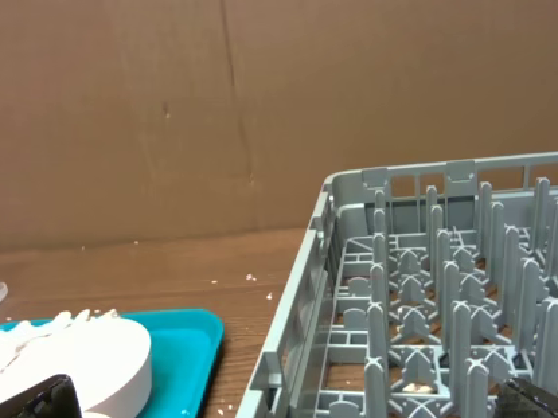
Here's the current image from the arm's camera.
If this photo were flipped horizontally, which side would the teal tray at pixel (186,331) be on, right or left? right
Of the right or left border of the picture, which does the teal tray at pixel (186,331) sit nearer to? left
